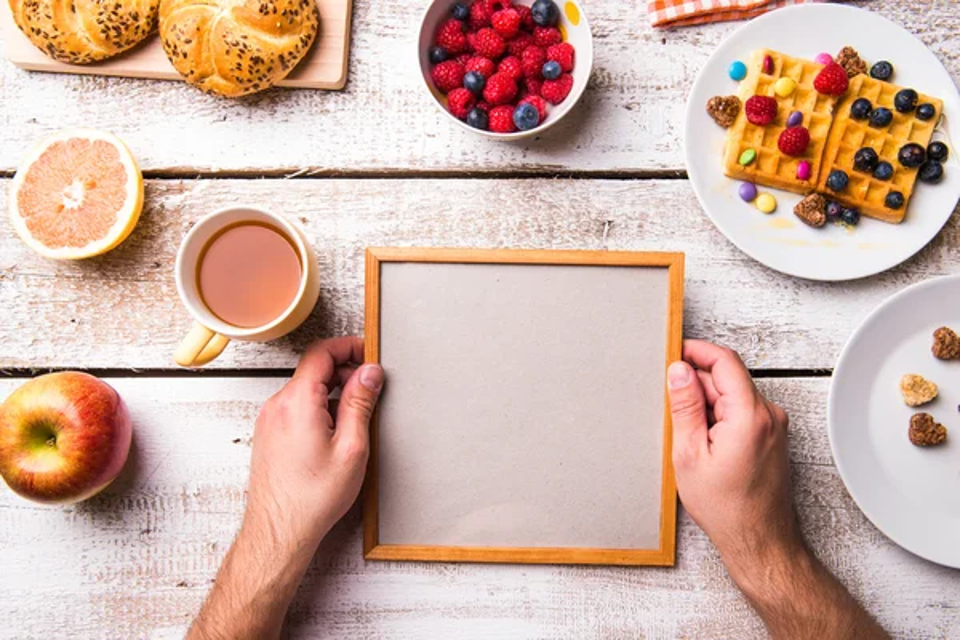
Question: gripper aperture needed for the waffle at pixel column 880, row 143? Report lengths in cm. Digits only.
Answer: 6.8

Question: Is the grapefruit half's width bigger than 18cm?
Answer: No.

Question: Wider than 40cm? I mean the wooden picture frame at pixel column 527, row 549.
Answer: No.

